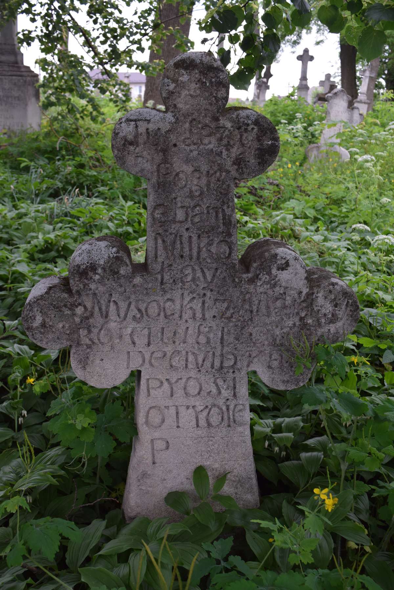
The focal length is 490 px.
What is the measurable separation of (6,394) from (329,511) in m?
2.04

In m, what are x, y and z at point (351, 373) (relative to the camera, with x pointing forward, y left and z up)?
(2.34, -0.73, -0.37)

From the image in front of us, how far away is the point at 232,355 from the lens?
2.19 m

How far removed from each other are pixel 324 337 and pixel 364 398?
445 mm

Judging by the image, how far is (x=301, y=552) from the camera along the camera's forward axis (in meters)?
1.62

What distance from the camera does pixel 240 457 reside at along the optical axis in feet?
7.55

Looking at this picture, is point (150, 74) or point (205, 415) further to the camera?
point (150, 74)

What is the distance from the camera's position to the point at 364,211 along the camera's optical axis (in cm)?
497

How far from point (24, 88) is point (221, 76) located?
22.7 ft

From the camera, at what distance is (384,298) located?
339 centimetres

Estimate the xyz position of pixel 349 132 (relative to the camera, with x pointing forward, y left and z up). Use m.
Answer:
(8.45, -2.61, 2.79)

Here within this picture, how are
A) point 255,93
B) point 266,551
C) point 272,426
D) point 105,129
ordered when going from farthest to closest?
point 255,93, point 105,129, point 272,426, point 266,551

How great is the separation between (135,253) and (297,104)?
9.16m

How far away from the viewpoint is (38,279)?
11.8ft

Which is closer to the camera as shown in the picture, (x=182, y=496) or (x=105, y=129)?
(x=182, y=496)

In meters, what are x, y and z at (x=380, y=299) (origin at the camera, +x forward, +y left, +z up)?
(3.44, -1.28, -0.03)

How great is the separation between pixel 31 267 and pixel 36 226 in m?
0.79

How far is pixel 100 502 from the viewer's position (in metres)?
2.37

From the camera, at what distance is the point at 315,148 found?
7.68 m

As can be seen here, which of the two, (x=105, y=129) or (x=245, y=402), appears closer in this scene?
(x=245, y=402)

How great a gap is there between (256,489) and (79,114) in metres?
5.49

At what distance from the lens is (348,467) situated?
2.28m

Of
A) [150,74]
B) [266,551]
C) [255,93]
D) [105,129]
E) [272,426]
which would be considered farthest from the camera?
[255,93]
